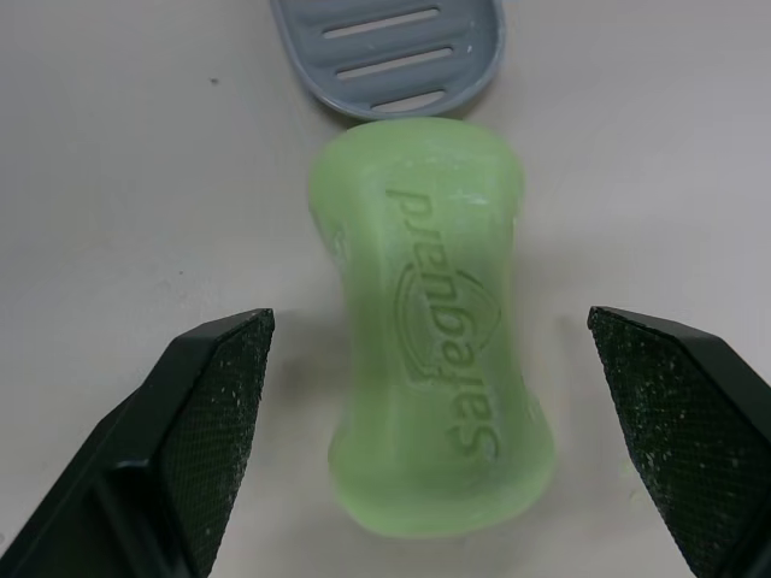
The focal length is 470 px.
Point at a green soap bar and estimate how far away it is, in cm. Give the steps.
Position in the image: (442, 446)
Opposite edges: (404, 119), (450, 533)
Size in the image = √((450 − 404)² + (533 − 119)²) = 417 px
Actual size ≈ 8.6 cm
Distance = focal length × actual size ÷ size in the image = 470 × 8.6 ÷ 417 = 9.7 cm
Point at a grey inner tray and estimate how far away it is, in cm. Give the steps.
Position in the image: (376, 59)
Opposite edges: (292, 59), (500, 59)
Size in the image = 500 − 292 = 208 px
Actual size ≈ 5.6 cm
Distance = focal length × actual size ÷ size in the image = 470 × 5.6 ÷ 208 = 12.7 cm
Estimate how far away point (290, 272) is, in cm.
11.5
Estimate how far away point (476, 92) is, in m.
0.126
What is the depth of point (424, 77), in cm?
12.7
